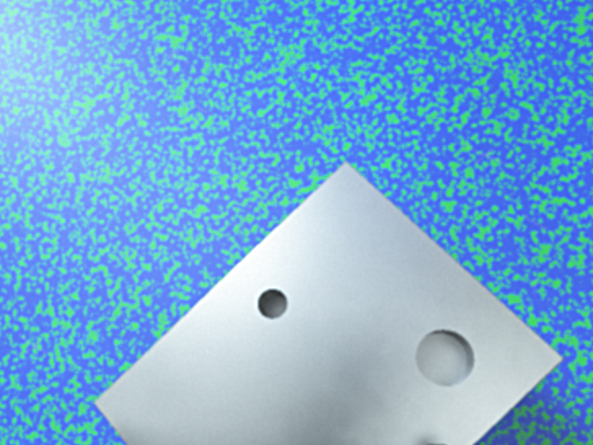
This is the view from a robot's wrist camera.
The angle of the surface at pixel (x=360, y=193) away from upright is 90 degrees.
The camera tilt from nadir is 17 degrees.
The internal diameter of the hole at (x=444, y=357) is 1.6 cm.
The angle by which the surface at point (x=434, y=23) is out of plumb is 90 degrees.
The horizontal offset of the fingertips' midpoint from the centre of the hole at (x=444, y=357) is 6.5 cm.
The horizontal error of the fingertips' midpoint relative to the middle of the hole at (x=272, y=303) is 4.6 cm.
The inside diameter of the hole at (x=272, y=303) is 1.0 cm.
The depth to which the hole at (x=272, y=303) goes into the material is 1.6 cm.
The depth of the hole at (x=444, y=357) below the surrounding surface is 1.1 cm.
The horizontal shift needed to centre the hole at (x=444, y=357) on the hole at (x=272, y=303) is 5.3 cm.
